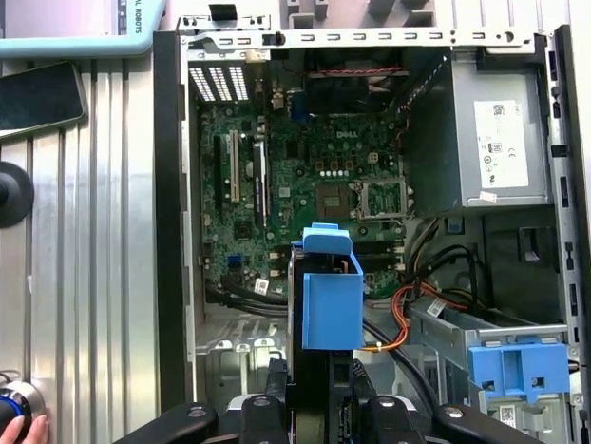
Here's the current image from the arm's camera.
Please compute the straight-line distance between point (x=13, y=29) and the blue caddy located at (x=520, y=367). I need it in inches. The actual distance between point (x=13, y=29) and the blue caddy located at (x=520, y=367) is close to 26.0in.
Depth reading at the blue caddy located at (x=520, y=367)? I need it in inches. The blue caddy located at (x=520, y=367) has a depth from the camera of 12.1in.
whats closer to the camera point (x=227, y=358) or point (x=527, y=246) Comparing point (x=227, y=358) with point (x=527, y=246), the nearer to the camera is point (x=527, y=246).
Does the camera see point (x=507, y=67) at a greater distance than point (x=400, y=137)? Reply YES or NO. NO
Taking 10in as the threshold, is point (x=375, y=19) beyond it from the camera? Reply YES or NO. YES
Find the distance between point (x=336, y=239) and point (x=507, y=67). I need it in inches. Between point (x=336, y=239) and point (x=507, y=67), the distance is 12.2in.
